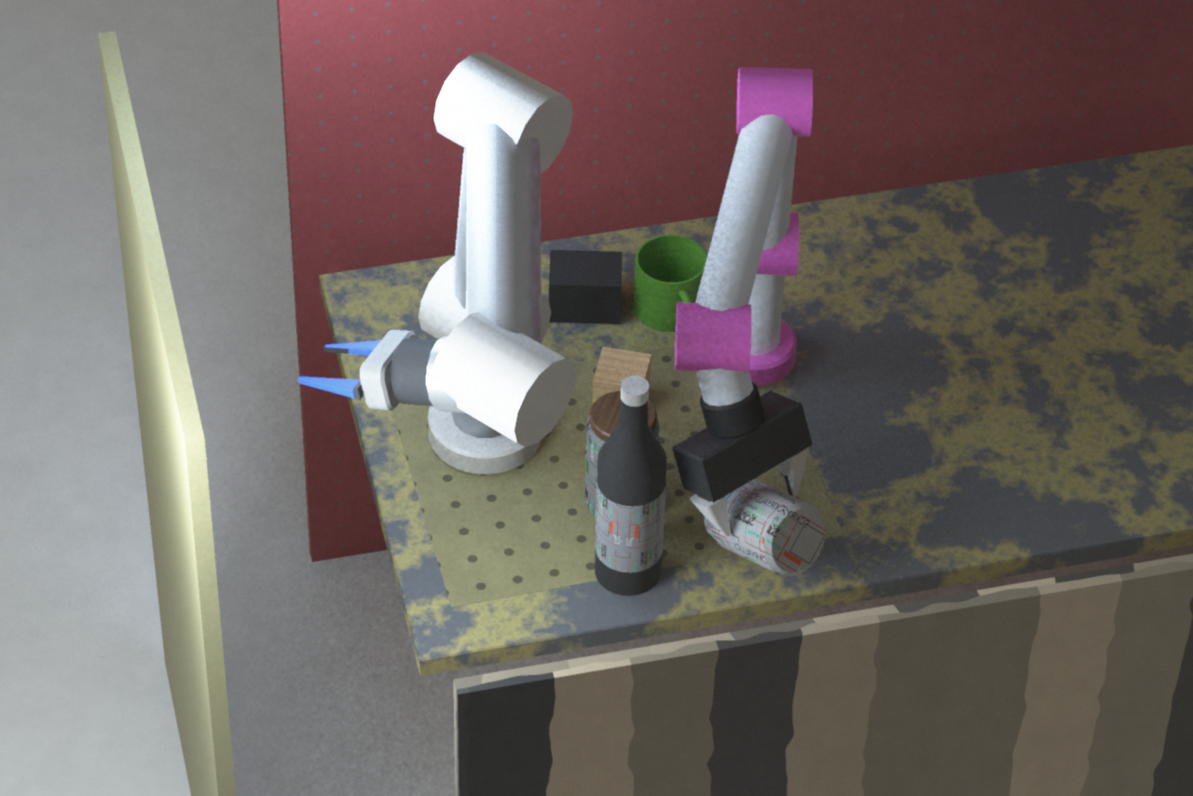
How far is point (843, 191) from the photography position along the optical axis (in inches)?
185.06

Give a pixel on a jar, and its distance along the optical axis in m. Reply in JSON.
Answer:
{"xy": [772, 528], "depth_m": 3.938}

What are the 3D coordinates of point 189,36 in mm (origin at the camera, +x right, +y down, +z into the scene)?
(-654, -581, 5752)

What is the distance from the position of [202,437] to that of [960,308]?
113.4cm

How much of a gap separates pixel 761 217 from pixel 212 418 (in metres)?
1.474

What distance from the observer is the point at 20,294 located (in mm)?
5336

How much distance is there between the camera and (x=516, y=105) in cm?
381.7

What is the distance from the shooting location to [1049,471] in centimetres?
417.4

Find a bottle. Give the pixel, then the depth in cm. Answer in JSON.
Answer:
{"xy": [630, 499], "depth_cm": 391.2}

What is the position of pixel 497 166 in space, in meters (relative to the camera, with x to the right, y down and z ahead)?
(-0.105, -0.246, 3.792)

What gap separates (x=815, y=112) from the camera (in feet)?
15.048

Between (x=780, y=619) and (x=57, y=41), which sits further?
(x=57, y=41)

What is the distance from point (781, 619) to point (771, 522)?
998mm

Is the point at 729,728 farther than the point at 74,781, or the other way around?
the point at 74,781

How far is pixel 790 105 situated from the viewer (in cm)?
392.1

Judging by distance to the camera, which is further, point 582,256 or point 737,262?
point 582,256

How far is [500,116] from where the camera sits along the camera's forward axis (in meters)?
3.819

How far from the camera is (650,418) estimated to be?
13.169 ft

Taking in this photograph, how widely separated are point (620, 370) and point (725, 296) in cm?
34.0
